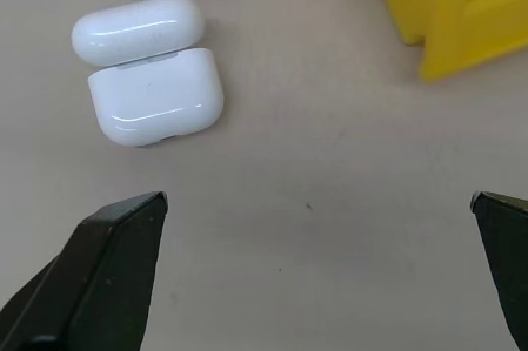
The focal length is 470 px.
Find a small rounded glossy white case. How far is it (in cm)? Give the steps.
Position in the image: (159, 94)
Opposite edges: (130, 5), (167, 137)
Span in pixels = sqrt((167 - 130)^2 + (137 - 5)^2) = 137 px
True span ≈ 5.0 cm
Depth = focal length * true span / span in pixels = 470 * 5.0 / 137 = 17.2 cm
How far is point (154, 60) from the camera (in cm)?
17.5
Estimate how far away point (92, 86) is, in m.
0.171
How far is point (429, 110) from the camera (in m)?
0.190
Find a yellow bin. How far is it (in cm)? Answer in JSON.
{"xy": [469, 21], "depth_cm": 16.9}
